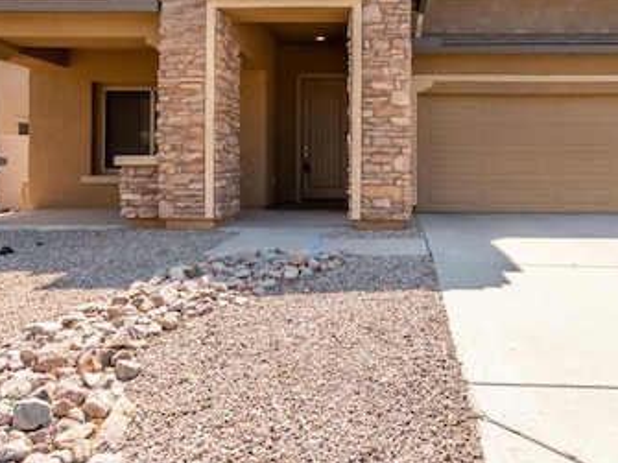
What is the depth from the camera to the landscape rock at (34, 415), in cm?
262.1
